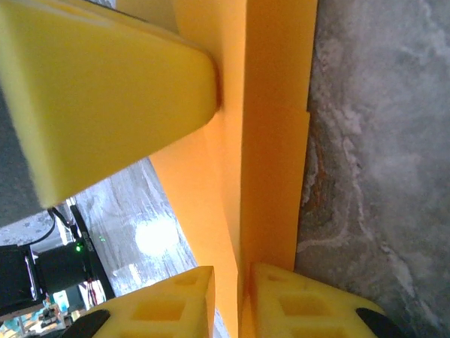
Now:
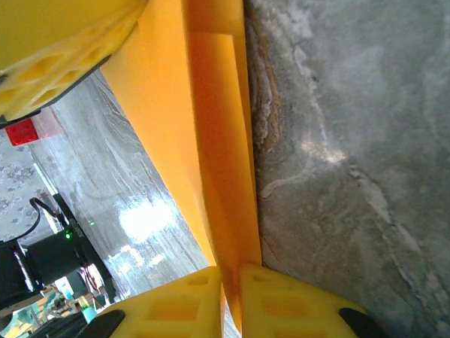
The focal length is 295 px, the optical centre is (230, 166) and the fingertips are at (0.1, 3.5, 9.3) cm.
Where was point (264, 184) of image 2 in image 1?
[298, 240]
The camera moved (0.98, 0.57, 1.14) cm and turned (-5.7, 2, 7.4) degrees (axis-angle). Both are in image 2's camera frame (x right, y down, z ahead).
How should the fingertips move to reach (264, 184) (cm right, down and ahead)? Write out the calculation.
Match in image 1: (298, 240)
Lens distortion: small
With the camera's turn undone = (298, 240) rotated by (5.7, -2, -7.4) degrees = (293, 201)
Shift in x = 293 - 264 = 29 px
Pixels from centre = 293 - 230 = 63 px
Depth = (focal length * move right - pixels from centre * move ahead) / shift = (295 * 0.98 - 63 * 1.14) / 29 = (289.1 - 71.82) / 29 = 217.28 / 29 = 7.5 cm
Right of the camera = (x - centre x) * depth / focal length = (264 - 230) * 7.5 / 295 = 0.9 cm
Down from the camera = (y - centre y) * depth / focal length = (184 - 166) * 7.5 / 295 = 0.5 cm
Offset = (right, down, depth) - fingertips = (0.9, 0.5, 7.5) - (0.1, 3.5, 9.3) = (0.8, -3.0, -1.8) cm
Between the fingers? no
